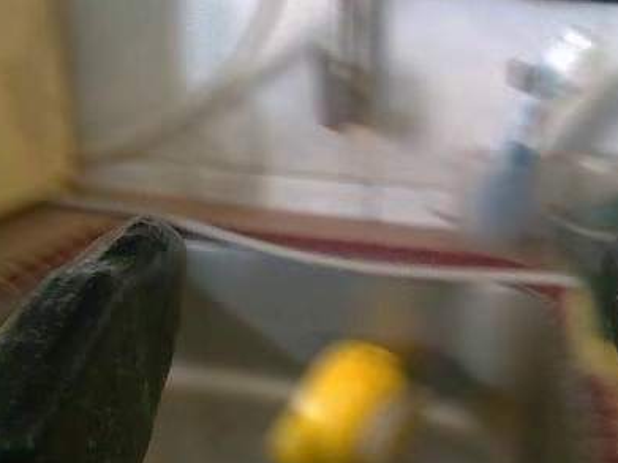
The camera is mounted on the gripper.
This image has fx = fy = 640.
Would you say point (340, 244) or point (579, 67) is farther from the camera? Point (340, 244)
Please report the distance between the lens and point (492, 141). 541 millimetres
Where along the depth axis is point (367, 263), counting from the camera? 511 millimetres
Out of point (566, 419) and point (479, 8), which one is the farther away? Point (479, 8)
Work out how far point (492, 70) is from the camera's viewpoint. 523 millimetres
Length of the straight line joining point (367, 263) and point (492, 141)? 154 millimetres
